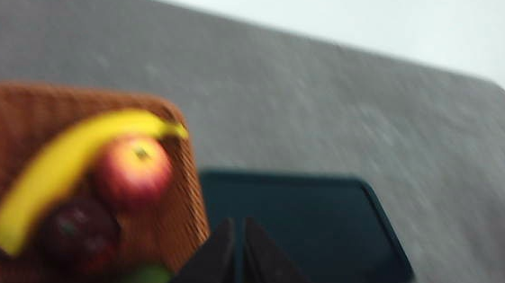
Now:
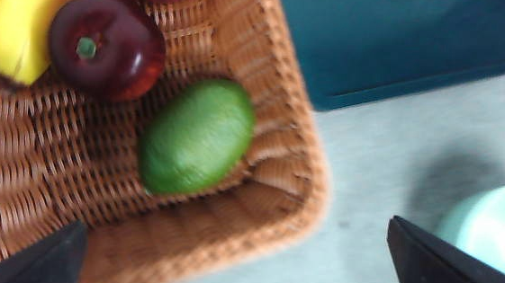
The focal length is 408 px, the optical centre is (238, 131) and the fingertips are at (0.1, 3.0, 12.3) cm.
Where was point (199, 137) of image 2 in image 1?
out of view
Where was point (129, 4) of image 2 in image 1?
[104, 206]
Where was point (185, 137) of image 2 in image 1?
out of view
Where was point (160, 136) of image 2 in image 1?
out of view
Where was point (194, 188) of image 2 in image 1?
out of view
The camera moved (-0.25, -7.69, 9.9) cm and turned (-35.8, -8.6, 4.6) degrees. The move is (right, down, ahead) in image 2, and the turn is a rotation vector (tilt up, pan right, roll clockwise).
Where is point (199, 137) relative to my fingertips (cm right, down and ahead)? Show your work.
Same point in image 1: out of view, so can't triangulate
Depth ≈ 23.6 cm
Right of the camera = (x - centre x) · depth / focal length = (199 - 238) · 23.6 / 408 = -2.3 cm
Down from the camera = (y - centre y) · depth / focal length = (137 - 131) · 23.6 / 408 = 0.3 cm
Offset = (right, down, depth) - fingertips = (-2.3, 0.3, 23.6) - (0.1, 3.0, 12.3) = (-2.4, -2.7, 11.3) cm
Is that point where the fingertips would close? no
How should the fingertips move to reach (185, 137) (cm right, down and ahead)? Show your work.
Same point in image 1: out of view, so can't triangulate
Depth ≈ 23.6 cm
Right of the camera = (x - centre x) · depth / focal length = (185 - 238) · 23.6 / 408 = -3.1 cm
Down from the camera = (y - centre y) · depth / focal length = (137 - 131) · 23.6 / 408 = 0.3 cm
Offset = (right, down, depth) - fingertips = (-3.1, 0.3, 23.6) - (0.1, 3.0, 12.3) = (-3.2, -2.7, 11.3) cm
Is that point where the fingertips would close? no
